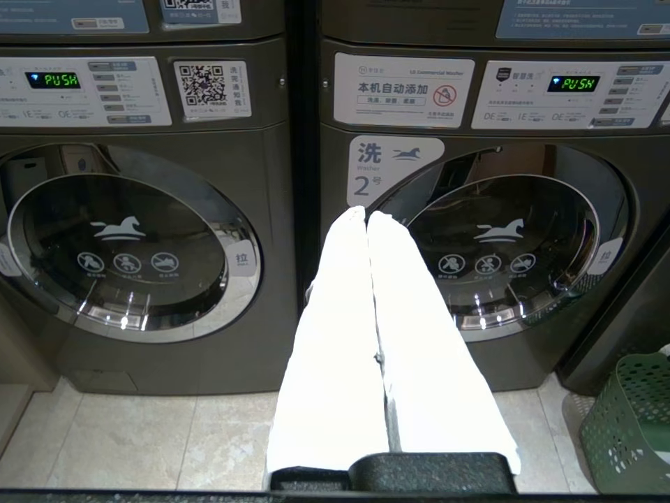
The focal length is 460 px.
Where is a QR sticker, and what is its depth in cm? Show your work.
Position in the image: (213, 86)
Endpoints: (180, 89), (247, 88)
Span in the image = √((247 − 180)² + (89 − 88)²) = 67 px
Physical span ≈ 9.7 cm
Depth = focal length × physical span ÷ span in the image = 460 × 9.7 ÷ 67 = 66.6 cm
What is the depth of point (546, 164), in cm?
76.8
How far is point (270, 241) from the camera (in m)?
0.91
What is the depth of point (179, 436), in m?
1.25
